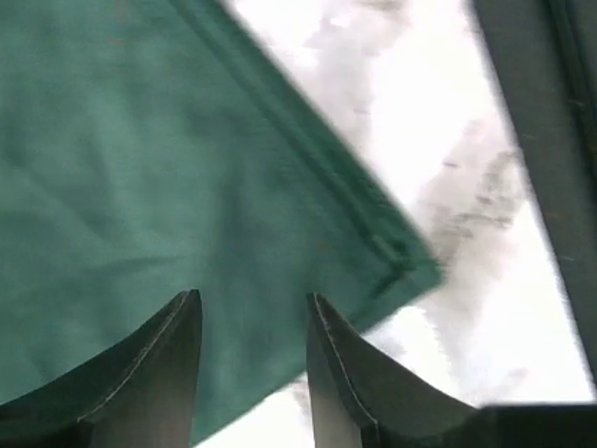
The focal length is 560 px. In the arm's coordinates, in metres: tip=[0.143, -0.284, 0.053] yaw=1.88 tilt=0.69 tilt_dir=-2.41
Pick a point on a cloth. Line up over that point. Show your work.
Cloth: at (56, 143)
Spot straight below the gripper: (286, 267)
Offset right in the image ≈ -0.082 m
Offset up in the image ≈ 0.038 m
Image right, in the arm's axes = (cos(yaw), sin(yaw)) = (cos(1.88), sin(1.88)) = (-0.304, 0.953)
Image up, in the arm's axes = (-sin(yaw), cos(yaw)) = (-0.953, -0.304)
Move = offset right × image right + offset up × image up = -0.082 × (-0.304, 0.953) + 0.038 × (-0.953, -0.304) = (-0.011, -0.090) m
Target = tip + move = (0.143, -0.284) + (-0.011, -0.090) = (0.132, -0.374) m
Distance to move = √((-0.011)² + (-0.090)²) = 0.091 m
Lined up before the move (within 0.02 m)? 0.091 ≥ 0.02, so no
